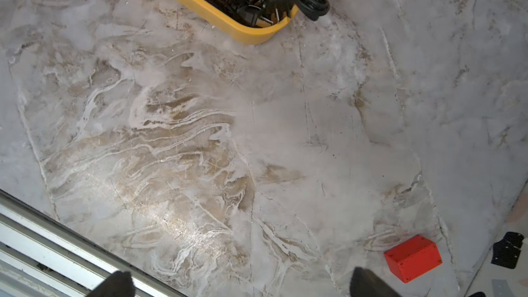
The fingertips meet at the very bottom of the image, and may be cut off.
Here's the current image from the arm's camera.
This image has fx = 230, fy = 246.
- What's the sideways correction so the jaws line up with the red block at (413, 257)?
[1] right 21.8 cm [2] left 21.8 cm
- [1]
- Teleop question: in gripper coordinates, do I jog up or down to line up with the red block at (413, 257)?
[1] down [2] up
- [1]
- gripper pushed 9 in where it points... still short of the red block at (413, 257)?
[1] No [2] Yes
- [1]
